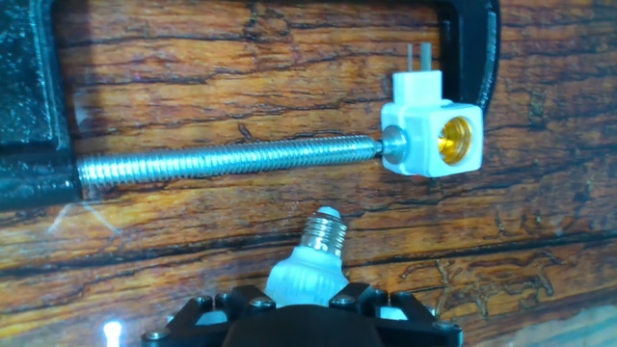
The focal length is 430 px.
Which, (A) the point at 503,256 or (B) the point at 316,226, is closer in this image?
(B) the point at 316,226

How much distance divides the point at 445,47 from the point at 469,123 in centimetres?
5.9

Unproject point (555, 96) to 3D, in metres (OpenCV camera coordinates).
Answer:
(0.193, -0.057, 0.345)

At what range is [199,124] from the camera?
23.4 centimetres

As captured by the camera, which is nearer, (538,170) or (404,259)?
(404,259)

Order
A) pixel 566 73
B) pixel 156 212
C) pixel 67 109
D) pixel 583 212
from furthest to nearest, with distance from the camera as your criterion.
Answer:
pixel 583 212, pixel 566 73, pixel 156 212, pixel 67 109

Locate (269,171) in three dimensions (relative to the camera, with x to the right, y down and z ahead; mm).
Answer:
(-25, 1, 255)

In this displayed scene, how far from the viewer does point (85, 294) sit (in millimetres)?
225

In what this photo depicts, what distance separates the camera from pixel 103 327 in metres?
0.23

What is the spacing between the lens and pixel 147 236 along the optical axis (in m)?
0.23

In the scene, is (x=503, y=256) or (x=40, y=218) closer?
(x=40, y=218)

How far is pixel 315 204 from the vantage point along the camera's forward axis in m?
0.27

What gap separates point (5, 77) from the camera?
18.2cm

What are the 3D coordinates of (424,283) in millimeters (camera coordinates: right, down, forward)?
(83, 84, 322)

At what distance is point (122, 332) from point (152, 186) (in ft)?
0.27

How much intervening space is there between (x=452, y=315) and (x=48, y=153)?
295 millimetres

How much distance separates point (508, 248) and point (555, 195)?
63mm

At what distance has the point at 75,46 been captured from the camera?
0.668 ft

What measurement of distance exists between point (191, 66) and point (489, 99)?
19.3cm

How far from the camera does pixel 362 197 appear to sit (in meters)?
0.29

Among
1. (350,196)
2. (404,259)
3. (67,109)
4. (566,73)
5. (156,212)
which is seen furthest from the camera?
(566,73)

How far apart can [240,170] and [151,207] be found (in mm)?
52

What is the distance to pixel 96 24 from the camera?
206mm
